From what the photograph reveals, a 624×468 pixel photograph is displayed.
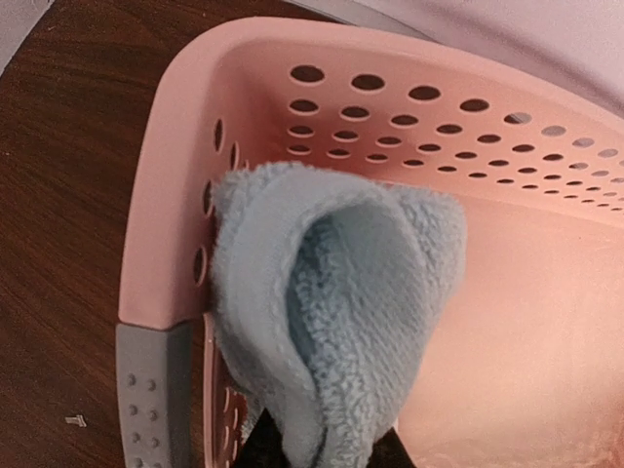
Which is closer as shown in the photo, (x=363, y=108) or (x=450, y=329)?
(x=363, y=108)

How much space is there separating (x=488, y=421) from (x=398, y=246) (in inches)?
5.45

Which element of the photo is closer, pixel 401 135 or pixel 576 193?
pixel 401 135

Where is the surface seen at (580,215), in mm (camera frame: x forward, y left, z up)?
(149, -151, 16)

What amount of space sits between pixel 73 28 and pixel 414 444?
1.005ft

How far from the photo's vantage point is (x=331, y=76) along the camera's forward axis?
70 millimetres

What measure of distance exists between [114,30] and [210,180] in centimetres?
16.4

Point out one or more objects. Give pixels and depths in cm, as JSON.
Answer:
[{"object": "blue towel", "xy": [331, 292], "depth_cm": 6.4}, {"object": "basket", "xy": [167, 195], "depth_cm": 5.3}]

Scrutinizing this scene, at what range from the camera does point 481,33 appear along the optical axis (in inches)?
5.79

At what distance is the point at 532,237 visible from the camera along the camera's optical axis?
146mm

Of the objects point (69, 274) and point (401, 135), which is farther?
point (69, 274)

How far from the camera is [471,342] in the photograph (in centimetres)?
14.0

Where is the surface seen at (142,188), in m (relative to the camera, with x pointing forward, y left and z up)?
(0.053, 0.032, 0.010)

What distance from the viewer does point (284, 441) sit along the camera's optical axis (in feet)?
0.197

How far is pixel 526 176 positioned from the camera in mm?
113

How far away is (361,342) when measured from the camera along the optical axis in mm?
61

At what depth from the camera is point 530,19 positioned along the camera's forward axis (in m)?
0.120

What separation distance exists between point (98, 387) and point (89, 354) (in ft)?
0.056
